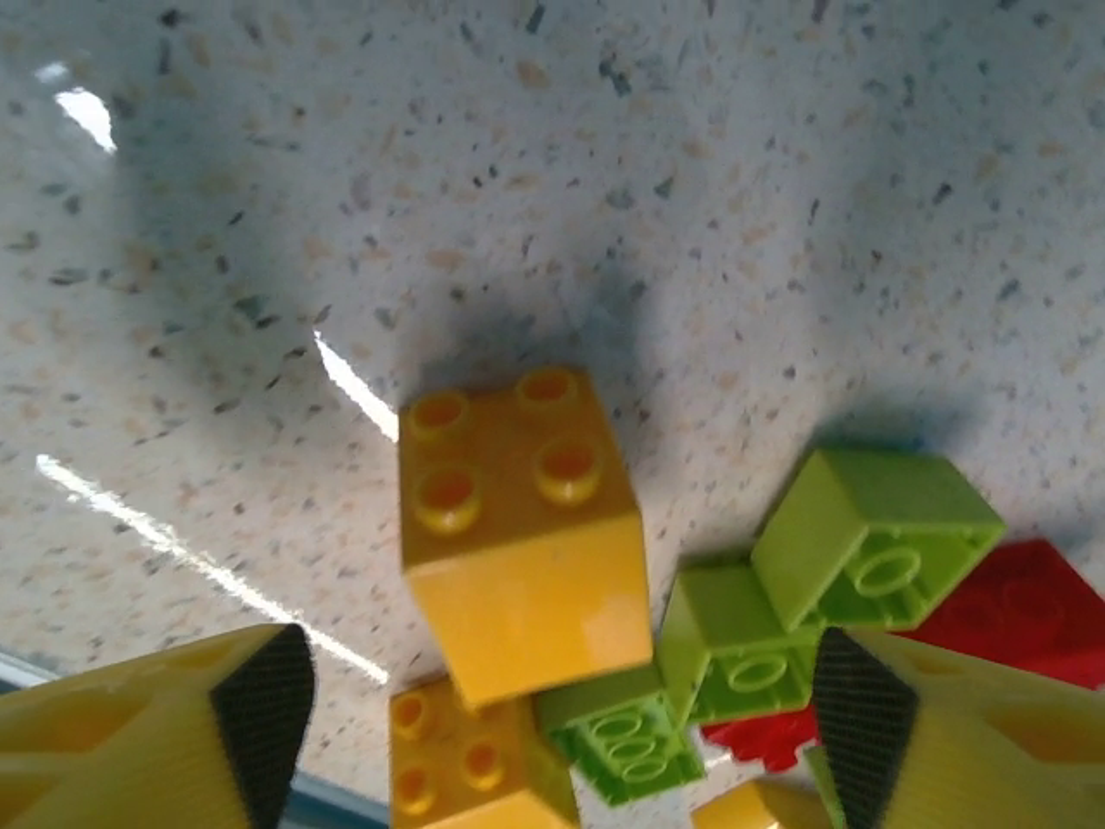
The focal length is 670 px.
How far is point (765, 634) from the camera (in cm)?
13.3
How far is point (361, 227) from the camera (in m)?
0.087
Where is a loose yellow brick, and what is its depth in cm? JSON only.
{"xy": [518, 536], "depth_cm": 8.5}
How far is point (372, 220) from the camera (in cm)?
8.7
